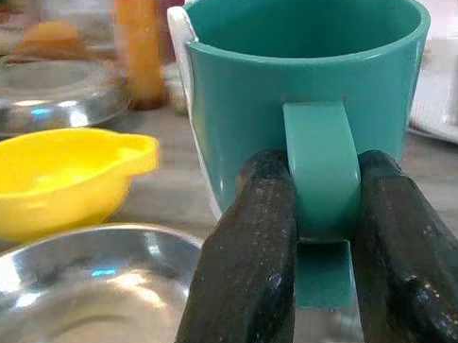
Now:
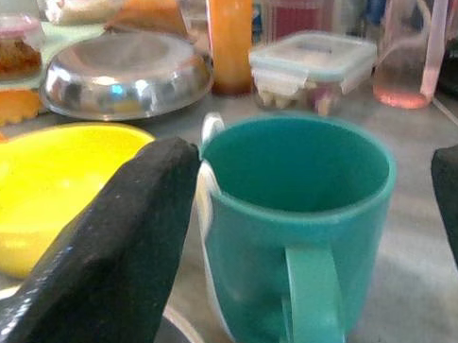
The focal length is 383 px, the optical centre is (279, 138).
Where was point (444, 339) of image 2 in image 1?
hidden
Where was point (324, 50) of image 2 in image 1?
hidden
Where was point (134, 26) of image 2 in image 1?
[37, 57]
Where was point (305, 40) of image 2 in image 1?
hidden
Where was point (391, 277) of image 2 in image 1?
hidden
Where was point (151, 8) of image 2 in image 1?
[52, 39]
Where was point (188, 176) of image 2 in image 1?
on the gripper
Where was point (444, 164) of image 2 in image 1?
on the gripper
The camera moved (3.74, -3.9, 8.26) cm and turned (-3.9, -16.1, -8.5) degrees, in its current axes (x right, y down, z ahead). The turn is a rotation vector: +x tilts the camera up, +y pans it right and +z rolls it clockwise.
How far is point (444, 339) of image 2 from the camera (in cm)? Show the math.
Match in image 1: hidden, so can't triangulate
Estimated depth ≈ 18.0 cm
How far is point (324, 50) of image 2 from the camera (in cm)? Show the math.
Match in image 1: hidden, so can't triangulate
Estimated depth ≈ 42.9 cm
